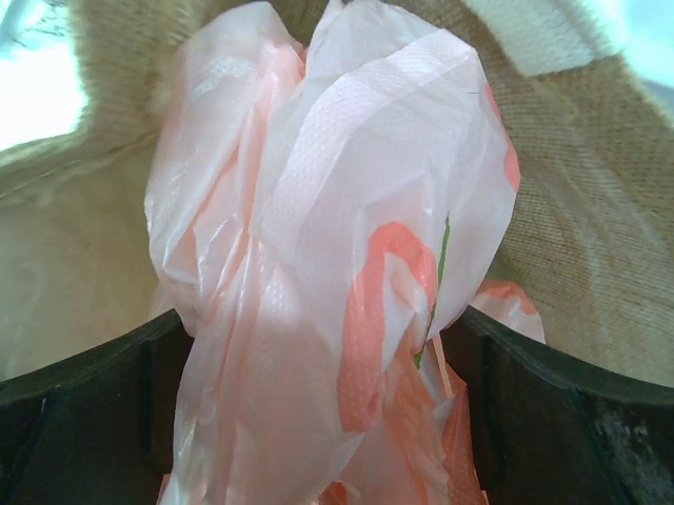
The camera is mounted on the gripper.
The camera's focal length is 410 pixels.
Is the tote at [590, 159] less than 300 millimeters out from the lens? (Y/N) Y
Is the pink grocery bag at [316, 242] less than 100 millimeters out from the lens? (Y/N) Y
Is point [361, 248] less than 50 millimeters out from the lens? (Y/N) N
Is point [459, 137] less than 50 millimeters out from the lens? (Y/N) N
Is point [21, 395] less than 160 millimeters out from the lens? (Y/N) Y
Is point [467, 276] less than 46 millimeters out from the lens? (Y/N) N
